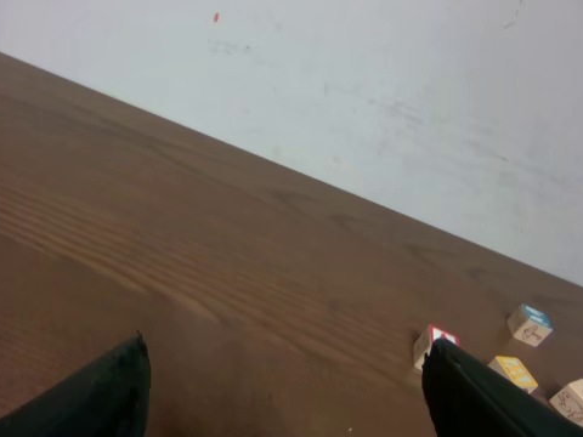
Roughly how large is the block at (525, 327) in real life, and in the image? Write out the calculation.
True size: about 4.0 cm
Opposite edges: (515, 338), (541, 312)
Apparent size = sqrt((541 - 515)^2 + (338 - 312)^2) = 37 px
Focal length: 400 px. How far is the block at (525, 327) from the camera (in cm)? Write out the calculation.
Depth = focal length * true size / apparent size = 400 * 4.0 / 37 = 43.2 cm
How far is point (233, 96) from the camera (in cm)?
57.6
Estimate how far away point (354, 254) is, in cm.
47.5
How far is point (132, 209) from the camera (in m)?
0.398
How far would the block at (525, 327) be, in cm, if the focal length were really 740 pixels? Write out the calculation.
Depth = focal length * true size / apparent size = 740 * 4.0 / 37 = 80.0 cm
